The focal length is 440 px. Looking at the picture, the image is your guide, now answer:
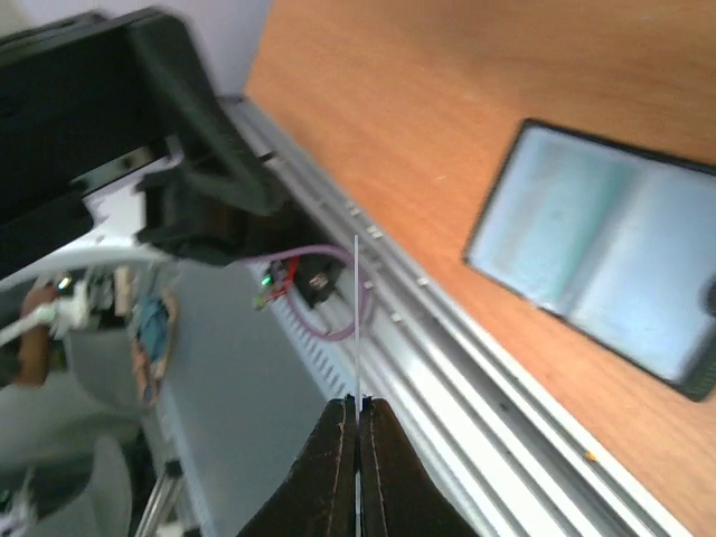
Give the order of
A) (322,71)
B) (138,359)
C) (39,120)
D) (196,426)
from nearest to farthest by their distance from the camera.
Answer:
(39,120) < (322,71) < (196,426) < (138,359)

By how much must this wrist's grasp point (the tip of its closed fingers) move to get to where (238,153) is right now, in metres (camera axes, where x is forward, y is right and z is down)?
(0.048, -0.038, -0.070)

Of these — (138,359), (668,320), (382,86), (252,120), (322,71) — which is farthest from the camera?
(138,359)

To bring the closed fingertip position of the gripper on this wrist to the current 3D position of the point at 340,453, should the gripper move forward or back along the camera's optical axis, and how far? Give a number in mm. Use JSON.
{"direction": "back", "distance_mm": 25}

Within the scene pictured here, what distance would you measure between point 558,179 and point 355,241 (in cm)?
18.8

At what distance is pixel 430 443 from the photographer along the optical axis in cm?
32.9

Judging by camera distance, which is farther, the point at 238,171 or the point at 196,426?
the point at 196,426

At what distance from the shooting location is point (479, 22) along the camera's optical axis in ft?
1.03

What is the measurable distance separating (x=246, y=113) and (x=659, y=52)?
1.586 feet

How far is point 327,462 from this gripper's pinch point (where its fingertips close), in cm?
3.0

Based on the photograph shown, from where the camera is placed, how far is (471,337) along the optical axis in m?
0.31

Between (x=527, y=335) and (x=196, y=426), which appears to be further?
(x=196, y=426)

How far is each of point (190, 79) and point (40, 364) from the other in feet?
5.25

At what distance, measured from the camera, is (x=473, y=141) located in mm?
314

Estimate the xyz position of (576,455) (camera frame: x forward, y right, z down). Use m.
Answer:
(0.256, 0.131, 0.112)

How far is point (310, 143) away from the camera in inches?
18.61

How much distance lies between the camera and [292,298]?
466 mm

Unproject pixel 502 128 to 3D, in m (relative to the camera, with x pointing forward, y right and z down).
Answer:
(0.296, 0.100, -0.093)

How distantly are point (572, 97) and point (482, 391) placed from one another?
19.6cm

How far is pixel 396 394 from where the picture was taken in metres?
0.36

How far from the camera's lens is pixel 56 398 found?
232.9 cm

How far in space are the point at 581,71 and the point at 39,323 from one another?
1.50 metres

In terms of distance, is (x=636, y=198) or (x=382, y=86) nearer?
(x=636, y=198)

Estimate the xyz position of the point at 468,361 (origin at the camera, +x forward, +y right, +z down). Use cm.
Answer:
(31.2, 8.0, 6.8)

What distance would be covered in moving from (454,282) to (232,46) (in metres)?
0.51

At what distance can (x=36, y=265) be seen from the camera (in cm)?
39.5

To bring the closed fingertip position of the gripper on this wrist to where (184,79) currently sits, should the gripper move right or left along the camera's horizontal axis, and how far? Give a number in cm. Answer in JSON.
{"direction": "left", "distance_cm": 5.8}
